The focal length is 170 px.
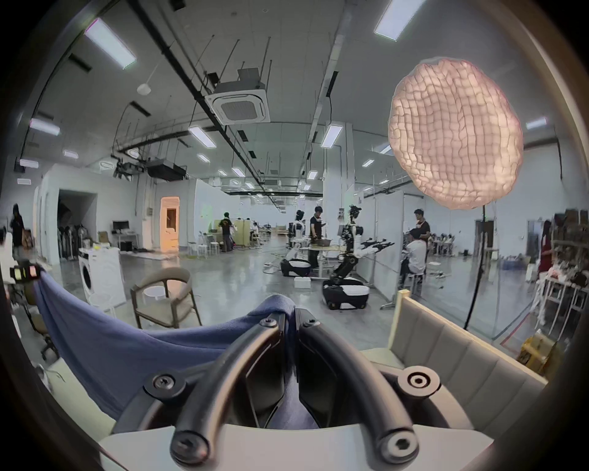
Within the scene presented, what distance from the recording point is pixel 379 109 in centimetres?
403.8

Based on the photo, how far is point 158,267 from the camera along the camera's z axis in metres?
3.859

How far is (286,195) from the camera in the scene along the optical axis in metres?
7.361

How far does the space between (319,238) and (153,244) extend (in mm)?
6892

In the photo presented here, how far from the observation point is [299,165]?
7680 mm

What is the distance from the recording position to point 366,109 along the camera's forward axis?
13.799 ft

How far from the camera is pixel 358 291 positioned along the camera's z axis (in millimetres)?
2351

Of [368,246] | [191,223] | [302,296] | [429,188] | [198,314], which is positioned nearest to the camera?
[429,188]

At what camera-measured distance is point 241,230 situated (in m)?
7.157

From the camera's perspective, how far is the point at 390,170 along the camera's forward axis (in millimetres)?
7201

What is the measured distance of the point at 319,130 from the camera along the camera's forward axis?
573.6 cm

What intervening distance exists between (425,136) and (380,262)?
2.605m

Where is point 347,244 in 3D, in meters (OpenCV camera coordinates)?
(0.773, 0.130, 2.503)

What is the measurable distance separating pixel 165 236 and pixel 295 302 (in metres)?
6.581

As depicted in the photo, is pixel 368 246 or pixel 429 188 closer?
pixel 429 188

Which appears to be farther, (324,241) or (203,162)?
(203,162)

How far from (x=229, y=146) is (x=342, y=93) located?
457.1 centimetres

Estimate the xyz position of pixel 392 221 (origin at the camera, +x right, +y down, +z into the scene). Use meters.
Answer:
(1.546, -0.230, 2.492)

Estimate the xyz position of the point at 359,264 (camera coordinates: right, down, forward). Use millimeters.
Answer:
(1525, 668, 3932)

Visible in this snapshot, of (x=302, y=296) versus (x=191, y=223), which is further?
(x=191, y=223)

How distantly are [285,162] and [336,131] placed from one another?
15.015 ft

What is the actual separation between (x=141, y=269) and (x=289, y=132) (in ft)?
22.035

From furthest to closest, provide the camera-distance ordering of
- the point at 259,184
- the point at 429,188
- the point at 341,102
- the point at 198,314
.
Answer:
1. the point at 259,184
2. the point at 341,102
3. the point at 198,314
4. the point at 429,188
